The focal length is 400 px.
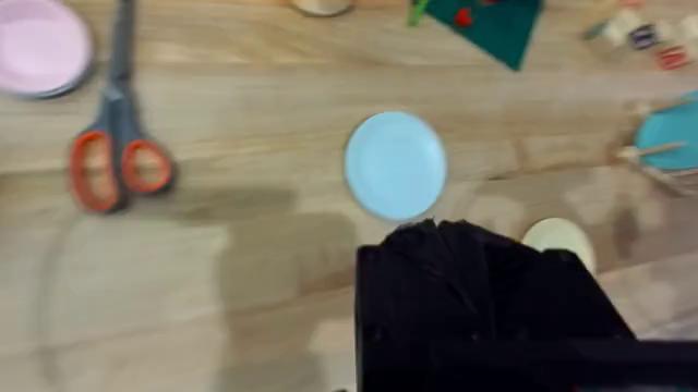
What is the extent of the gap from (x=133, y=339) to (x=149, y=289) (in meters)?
0.042

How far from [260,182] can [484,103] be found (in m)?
0.283

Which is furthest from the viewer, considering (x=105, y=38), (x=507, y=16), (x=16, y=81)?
(x=507, y=16)

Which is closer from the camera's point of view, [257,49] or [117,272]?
[117,272]

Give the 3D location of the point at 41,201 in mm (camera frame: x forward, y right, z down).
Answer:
(322, -247, 2)

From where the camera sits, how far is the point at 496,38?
19.17 inches

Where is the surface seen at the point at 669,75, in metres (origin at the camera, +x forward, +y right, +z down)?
(0.585, 0.476, -0.183)

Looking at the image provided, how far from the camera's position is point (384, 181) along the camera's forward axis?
41.9cm

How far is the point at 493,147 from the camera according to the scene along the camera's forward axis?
47.2 centimetres

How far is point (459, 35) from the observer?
47.1cm

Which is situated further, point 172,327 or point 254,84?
point 254,84

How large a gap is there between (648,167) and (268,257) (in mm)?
512

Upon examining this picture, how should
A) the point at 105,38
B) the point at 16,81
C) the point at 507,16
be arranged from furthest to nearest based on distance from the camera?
the point at 507,16
the point at 105,38
the point at 16,81

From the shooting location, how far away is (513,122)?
1.594 feet

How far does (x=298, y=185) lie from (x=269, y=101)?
0.087m

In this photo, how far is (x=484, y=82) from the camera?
478mm

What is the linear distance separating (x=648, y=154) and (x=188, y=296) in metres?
0.576

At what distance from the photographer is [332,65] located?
0.417 metres

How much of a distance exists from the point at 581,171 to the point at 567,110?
8.1 centimetres

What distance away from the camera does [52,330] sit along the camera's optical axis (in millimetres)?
314

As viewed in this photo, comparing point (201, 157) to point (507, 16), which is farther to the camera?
point (507, 16)

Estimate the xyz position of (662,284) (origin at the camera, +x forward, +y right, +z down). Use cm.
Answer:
(54.4, 43.4, 11.6)

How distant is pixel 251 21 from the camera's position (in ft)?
1.296
